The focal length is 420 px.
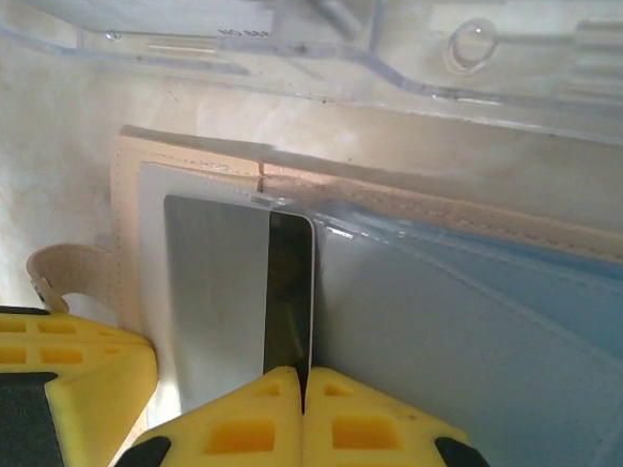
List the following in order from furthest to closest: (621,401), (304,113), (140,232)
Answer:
(140,232)
(304,113)
(621,401)

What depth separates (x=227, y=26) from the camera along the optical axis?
8.4 centimetres

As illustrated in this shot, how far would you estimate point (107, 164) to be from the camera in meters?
0.134

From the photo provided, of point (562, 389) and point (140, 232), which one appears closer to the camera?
point (562, 389)

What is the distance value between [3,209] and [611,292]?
0.715 ft

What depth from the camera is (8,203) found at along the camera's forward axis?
17.9cm

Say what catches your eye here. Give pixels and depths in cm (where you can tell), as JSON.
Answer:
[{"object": "clear plastic box", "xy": [409, 35]}, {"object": "black credit card", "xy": [287, 292], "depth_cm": 9.8}]

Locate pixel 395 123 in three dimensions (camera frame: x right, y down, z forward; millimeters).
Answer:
(16, -21, 81)

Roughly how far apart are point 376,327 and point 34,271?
0.384 feet

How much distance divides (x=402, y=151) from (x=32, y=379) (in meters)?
0.097

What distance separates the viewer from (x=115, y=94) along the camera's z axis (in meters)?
0.125

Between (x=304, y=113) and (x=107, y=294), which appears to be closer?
(x=304, y=113)

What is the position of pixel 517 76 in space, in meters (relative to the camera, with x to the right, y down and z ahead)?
(0.033, -0.025, 0.068)

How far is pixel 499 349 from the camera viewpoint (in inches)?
3.01

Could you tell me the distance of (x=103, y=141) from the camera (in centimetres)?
13.3

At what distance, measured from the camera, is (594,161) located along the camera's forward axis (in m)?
0.065

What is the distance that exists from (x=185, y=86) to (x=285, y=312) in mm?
64

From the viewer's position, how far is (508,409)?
0.077 m
